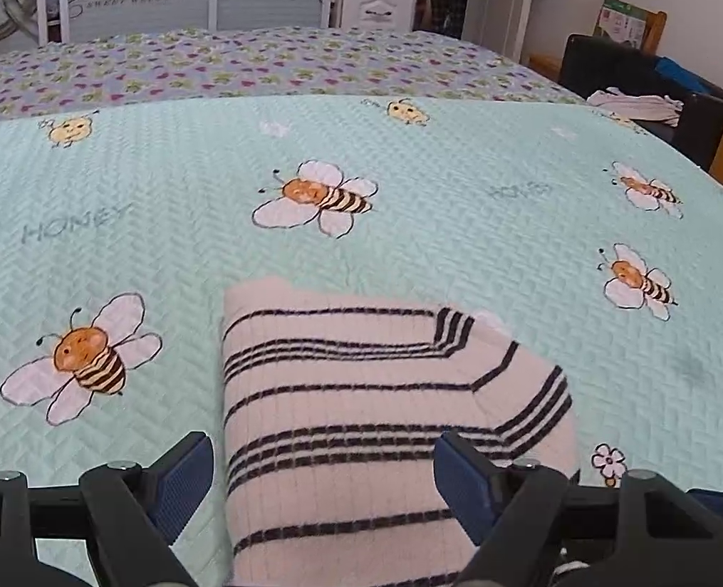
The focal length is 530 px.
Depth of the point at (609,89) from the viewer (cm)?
180.6 cm
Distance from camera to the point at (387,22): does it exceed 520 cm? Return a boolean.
false
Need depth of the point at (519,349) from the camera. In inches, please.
14.6 in
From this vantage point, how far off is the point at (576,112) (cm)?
106.4 cm
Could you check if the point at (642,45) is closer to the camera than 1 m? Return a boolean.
false
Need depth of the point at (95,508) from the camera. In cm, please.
7.7 cm
